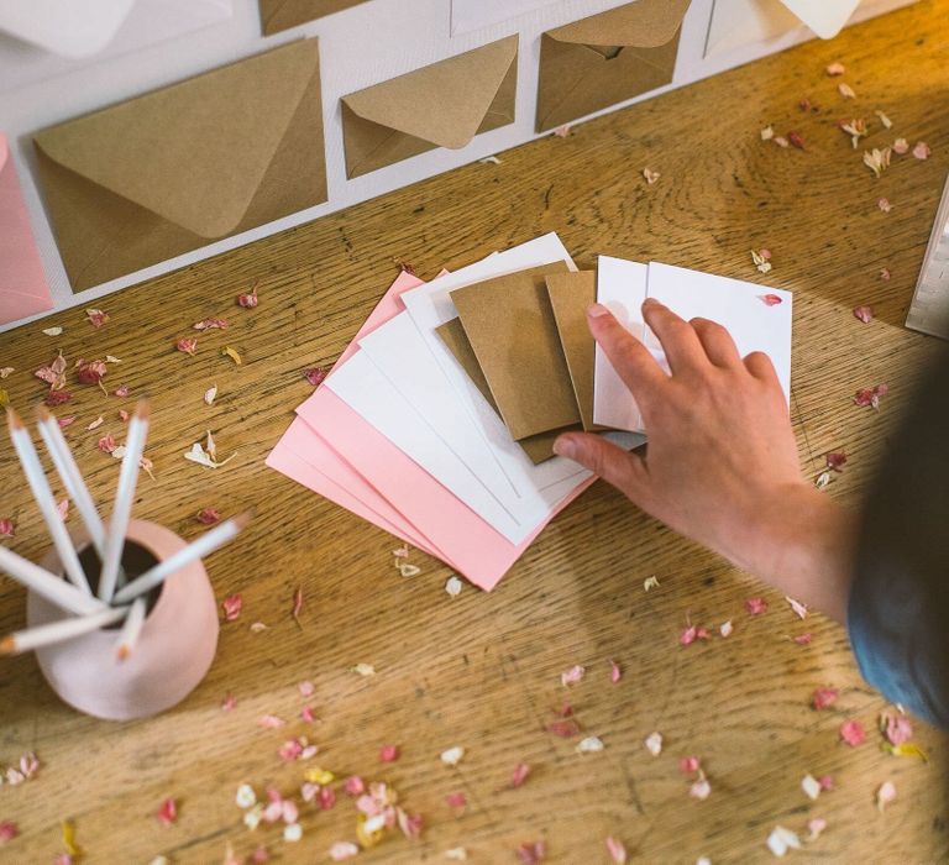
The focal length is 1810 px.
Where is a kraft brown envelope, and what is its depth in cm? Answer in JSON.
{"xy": [184, 163], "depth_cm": 94.9}
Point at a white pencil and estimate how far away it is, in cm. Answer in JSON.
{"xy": [124, 503], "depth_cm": 82.3}
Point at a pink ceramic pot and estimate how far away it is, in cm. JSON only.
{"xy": [155, 649], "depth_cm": 84.9}
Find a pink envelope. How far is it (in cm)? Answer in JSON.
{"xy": [393, 480], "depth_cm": 97.4}
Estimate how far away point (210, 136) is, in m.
0.949
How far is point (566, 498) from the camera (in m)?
0.973
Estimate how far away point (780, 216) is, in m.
1.082
